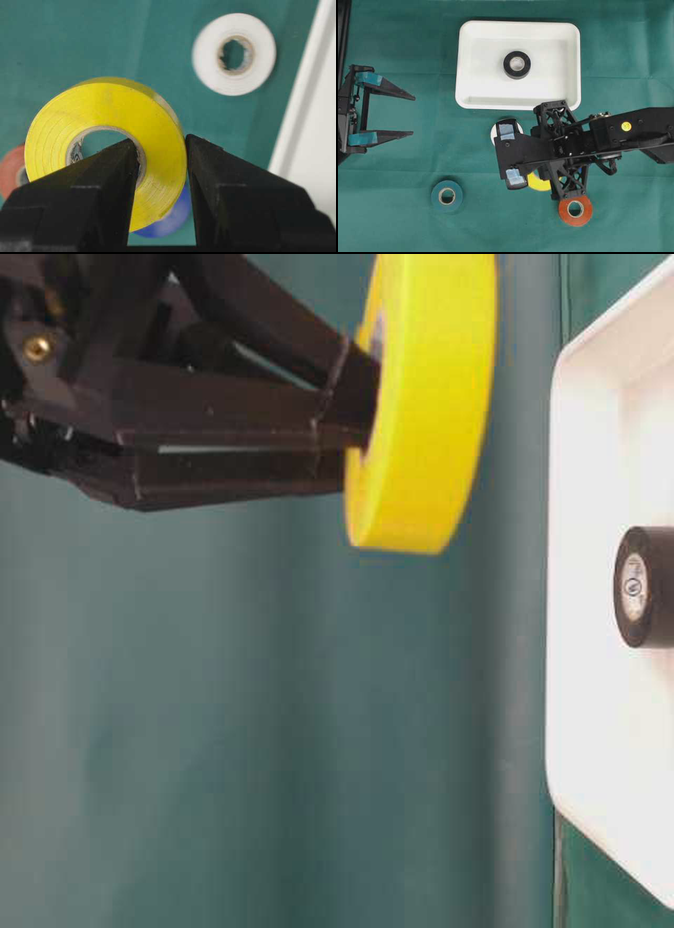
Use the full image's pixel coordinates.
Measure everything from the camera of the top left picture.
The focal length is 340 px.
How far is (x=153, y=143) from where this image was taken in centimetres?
14.0

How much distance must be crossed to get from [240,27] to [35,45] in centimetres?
19.1

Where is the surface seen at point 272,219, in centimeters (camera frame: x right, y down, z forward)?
(2.4, 2.0, 7.8)

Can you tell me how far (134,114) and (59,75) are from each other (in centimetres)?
21.7

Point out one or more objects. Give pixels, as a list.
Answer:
- yellow tape [113,142]

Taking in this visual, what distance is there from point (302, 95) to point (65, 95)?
240mm

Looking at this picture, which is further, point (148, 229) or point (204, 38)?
point (148, 229)

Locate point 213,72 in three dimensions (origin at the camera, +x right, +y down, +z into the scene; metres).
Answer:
(0.045, -0.055, 0.321)

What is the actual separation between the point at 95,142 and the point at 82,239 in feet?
0.909

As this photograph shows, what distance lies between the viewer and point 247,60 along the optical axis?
32.8cm

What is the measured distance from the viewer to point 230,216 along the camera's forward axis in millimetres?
79

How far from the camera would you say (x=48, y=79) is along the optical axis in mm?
329

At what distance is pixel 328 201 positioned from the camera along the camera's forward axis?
0.389 m

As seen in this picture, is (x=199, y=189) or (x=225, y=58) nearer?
(x=199, y=189)

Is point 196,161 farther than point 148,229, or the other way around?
point 148,229

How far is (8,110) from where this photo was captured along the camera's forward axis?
0.334 m

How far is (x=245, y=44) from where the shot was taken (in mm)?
324

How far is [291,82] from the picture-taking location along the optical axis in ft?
1.139
